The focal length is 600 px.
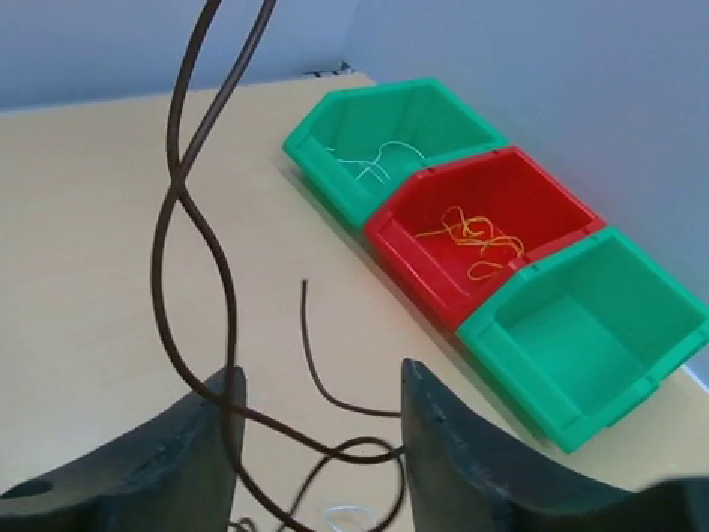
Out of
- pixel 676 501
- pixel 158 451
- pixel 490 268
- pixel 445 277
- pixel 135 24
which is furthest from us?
pixel 135 24

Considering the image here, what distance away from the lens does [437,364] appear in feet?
1.52

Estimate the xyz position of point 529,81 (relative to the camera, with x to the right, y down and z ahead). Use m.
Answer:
(0.175, -0.184, 0.608)

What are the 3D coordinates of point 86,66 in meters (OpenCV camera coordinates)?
(-0.269, -0.200, 0.599)

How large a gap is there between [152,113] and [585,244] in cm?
41.9

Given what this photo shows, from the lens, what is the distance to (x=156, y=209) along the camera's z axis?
0.49 metres

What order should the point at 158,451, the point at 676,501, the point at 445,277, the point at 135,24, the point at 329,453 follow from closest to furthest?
the point at 676,501 → the point at 158,451 → the point at 329,453 → the point at 445,277 → the point at 135,24

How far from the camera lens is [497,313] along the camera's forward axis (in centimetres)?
44.9

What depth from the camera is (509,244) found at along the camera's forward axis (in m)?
0.58

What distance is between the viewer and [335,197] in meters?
0.52

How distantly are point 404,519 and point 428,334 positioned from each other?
6.30 inches

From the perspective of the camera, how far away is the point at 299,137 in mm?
550

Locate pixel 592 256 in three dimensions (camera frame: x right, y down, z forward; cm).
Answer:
(20.7, -0.8, 52.1)

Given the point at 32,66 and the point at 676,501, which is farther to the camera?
the point at 32,66

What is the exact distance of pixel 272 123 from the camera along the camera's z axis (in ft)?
2.07

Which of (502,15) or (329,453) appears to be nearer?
(329,453)

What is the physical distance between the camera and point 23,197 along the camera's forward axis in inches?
18.10

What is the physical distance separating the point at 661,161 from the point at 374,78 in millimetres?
379

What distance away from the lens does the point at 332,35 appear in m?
0.78

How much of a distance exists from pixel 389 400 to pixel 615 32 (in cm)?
37.7

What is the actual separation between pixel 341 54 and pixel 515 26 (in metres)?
0.28

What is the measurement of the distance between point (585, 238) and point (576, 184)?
0.379 feet
